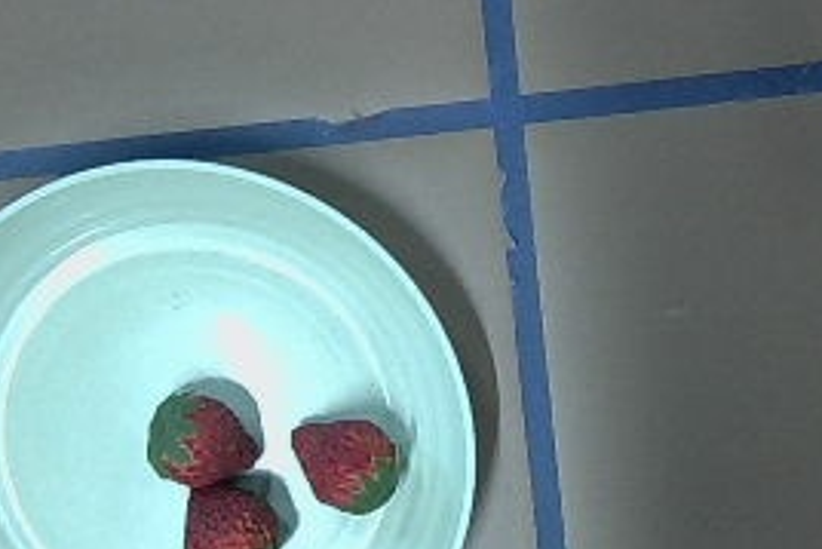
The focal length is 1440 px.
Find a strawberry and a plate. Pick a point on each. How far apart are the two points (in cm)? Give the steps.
Strawberry: pixel (351, 464), depth: about 46.7 cm
Plate: pixel (139, 280), depth: about 48.4 cm
Offset across the image: about 9.5 cm
Depth offset = 48.4 - 46.7 = 1.7 cm
Total distance = sqrt(offset across the image^2 + depth offset^2) = sqrt(9.5^2 + 1.7^2) = 9.7 cm
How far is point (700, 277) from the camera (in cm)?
48.4
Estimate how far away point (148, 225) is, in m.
0.477
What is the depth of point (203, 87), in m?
0.480
